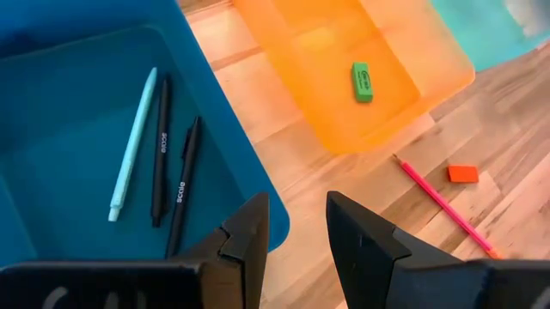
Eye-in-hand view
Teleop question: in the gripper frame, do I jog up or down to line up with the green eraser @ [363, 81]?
up
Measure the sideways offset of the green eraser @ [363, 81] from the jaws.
right by 3.7 in
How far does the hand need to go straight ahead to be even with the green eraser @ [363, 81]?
9.8 in
